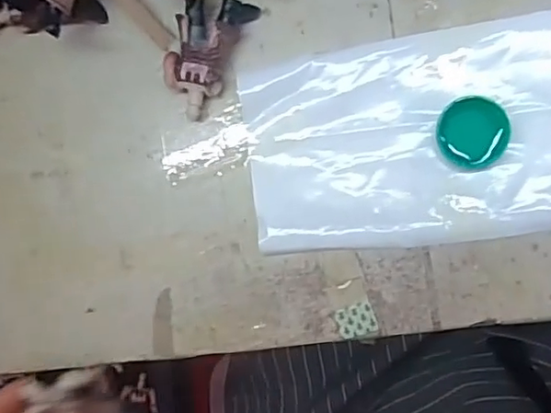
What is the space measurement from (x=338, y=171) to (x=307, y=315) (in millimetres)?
73

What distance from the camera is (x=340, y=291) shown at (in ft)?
0.947

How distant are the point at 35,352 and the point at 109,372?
27.4cm

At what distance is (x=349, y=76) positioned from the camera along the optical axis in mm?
280

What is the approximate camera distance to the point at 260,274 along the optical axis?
29.8 cm

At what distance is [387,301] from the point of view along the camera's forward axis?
0.284m

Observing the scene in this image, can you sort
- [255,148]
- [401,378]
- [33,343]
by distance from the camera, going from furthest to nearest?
[401,378]
[33,343]
[255,148]

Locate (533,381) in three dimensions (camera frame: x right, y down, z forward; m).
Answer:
(0.163, 0.110, 0.366)

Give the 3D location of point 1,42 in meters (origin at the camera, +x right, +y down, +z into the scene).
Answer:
(-0.145, -0.087, 0.319)

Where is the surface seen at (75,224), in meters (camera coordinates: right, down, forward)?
(-0.105, 0.010, 0.319)

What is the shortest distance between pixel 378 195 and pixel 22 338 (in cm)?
20.5

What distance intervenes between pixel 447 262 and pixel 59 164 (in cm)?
20.6

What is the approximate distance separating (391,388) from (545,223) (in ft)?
0.662

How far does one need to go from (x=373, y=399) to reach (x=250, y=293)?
177 millimetres

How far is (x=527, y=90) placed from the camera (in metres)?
0.263

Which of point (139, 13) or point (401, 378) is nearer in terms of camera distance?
point (139, 13)

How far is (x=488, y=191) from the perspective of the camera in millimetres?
270

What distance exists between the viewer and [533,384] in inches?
14.23

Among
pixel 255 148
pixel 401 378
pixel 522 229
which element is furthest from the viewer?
pixel 401 378

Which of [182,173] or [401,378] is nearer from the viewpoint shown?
[182,173]

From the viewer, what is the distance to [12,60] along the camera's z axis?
0.319m

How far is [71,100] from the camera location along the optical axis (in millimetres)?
317

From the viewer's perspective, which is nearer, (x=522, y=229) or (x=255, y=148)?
(x=522, y=229)
